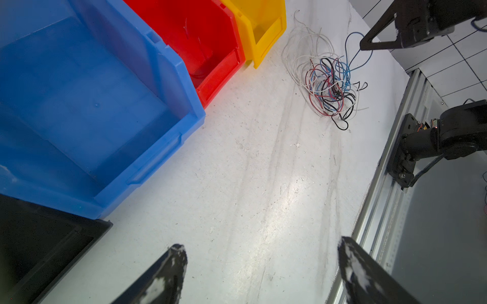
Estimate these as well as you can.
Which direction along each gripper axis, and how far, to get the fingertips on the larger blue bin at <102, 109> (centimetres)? left 19.5 cm, up 3.5 cm and forward 16.0 cm
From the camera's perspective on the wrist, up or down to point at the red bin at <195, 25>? up
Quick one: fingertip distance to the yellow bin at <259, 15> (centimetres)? 37.5 cm
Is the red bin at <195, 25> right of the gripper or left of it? left
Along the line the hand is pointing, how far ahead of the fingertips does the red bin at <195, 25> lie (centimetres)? 26.7 cm
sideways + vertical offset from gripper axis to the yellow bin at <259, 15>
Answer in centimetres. right 1.4 cm and up 16.0 cm
